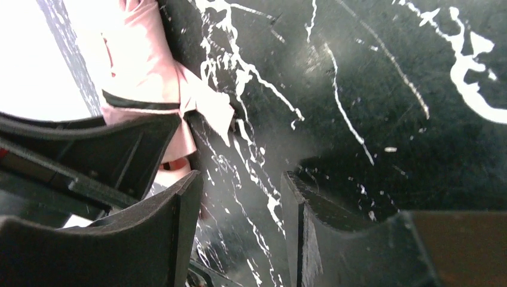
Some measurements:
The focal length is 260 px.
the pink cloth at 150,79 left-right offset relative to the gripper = left 6.5 cm
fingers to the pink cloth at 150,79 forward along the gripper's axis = 7.2 cm
